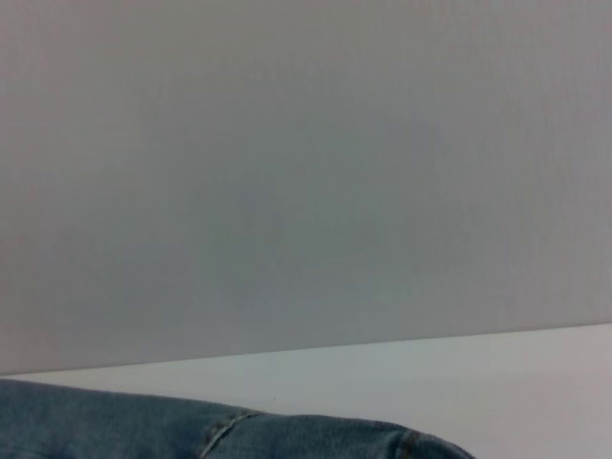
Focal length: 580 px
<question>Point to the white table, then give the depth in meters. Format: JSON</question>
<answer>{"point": [459, 383], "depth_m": 0.35}</answer>
